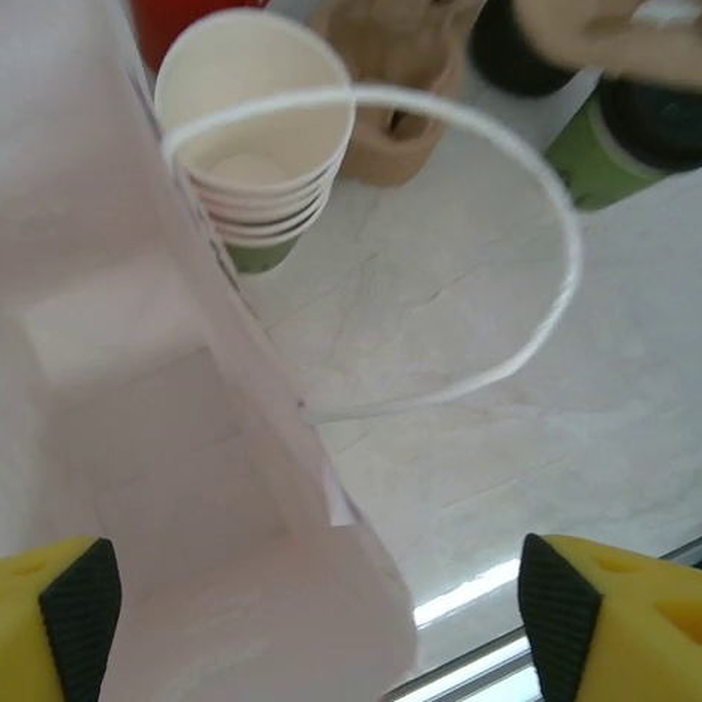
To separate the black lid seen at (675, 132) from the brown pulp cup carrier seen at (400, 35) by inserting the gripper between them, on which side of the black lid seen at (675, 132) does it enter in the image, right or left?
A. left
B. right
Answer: A
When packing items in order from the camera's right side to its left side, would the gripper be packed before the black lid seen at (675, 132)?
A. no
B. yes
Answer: A
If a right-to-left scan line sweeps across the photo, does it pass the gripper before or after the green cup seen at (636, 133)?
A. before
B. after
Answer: B
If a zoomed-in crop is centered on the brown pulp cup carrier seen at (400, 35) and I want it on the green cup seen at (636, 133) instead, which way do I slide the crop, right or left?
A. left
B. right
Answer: B
